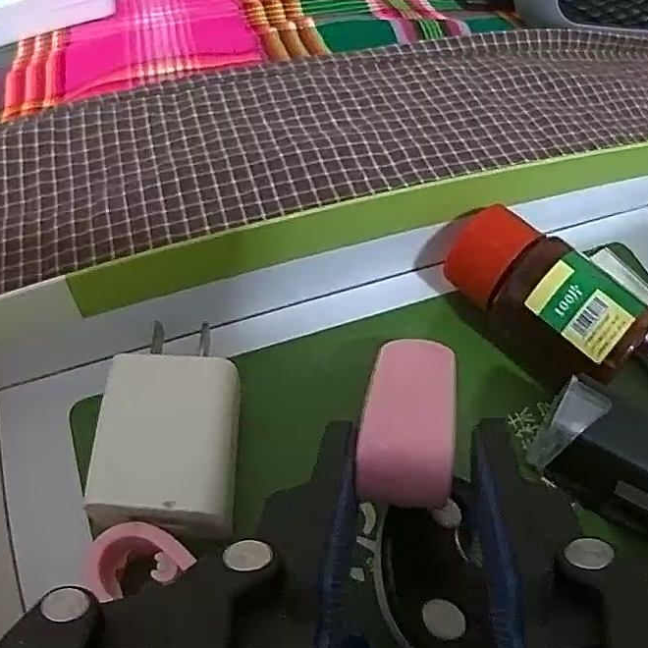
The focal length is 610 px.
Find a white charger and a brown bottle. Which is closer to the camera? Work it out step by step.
White charger: at (163, 459), depth ≈ 11.8 cm
Brown bottle: at (567, 312), depth ≈ 14.8 cm
Comparison: 11.8 < 14.8
Closer: white charger
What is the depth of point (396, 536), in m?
0.112
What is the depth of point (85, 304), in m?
0.136
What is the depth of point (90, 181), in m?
0.195
